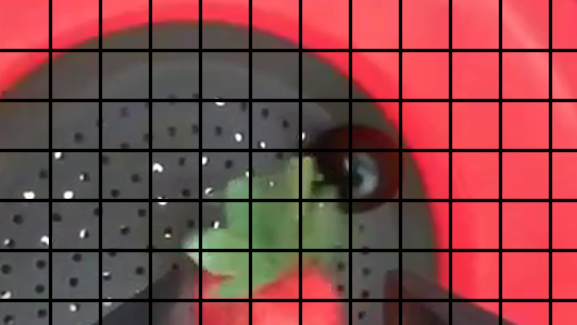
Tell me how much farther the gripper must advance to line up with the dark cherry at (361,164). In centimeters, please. 4.9cm
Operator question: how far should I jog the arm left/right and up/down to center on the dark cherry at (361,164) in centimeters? 2.0cm right and 1.3cm up
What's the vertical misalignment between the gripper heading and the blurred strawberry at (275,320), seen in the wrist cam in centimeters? 2.0cm down
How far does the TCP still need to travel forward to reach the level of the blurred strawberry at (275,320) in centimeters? 2.5cm
